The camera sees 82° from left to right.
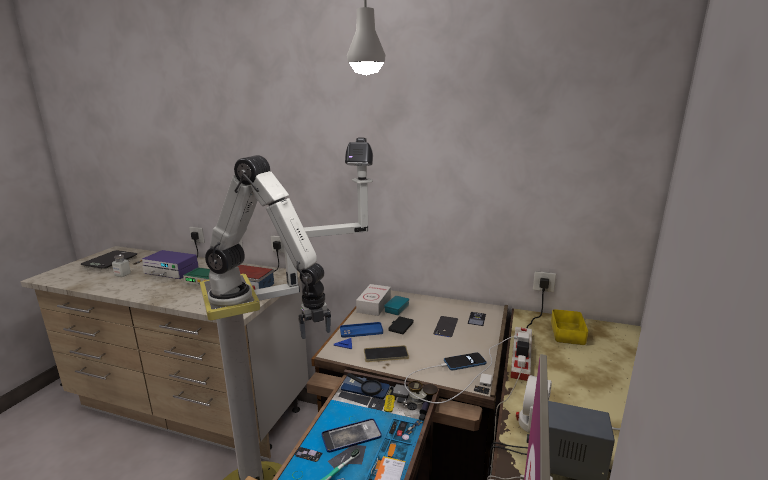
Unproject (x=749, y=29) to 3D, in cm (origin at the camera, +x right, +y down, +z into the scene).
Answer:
(9.6, -5.5, 11.5)

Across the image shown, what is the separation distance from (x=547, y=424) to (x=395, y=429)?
2.747 feet

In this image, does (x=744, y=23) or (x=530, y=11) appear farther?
(x=530, y=11)

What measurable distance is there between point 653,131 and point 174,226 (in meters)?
2.273

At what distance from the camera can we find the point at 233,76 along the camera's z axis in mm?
1993

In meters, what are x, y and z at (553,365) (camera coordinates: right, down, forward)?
(0.586, 0.434, 1.515)

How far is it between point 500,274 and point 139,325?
5.327ft

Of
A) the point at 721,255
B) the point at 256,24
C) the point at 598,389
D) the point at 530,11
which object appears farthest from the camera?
the point at 256,24

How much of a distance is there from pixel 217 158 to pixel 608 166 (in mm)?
1741

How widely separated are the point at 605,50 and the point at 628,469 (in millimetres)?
1663

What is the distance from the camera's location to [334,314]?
2.227 metres

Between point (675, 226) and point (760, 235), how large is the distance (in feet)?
0.196

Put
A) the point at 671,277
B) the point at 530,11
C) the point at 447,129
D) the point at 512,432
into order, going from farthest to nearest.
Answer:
the point at 447,129, the point at 530,11, the point at 512,432, the point at 671,277

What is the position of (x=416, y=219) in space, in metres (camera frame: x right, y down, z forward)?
(0.143, -0.090, 1.926)

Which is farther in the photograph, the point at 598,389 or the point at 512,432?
the point at 598,389

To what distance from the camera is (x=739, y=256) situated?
0.353 ft

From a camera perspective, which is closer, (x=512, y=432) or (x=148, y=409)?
(x=512, y=432)

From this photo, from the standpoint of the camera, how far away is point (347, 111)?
187.3cm

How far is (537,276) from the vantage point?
71.78 inches

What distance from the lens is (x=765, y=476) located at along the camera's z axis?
0.088 m

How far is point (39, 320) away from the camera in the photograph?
8.354 ft

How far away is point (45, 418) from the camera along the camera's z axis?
2353 millimetres

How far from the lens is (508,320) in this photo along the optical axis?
76.18 inches
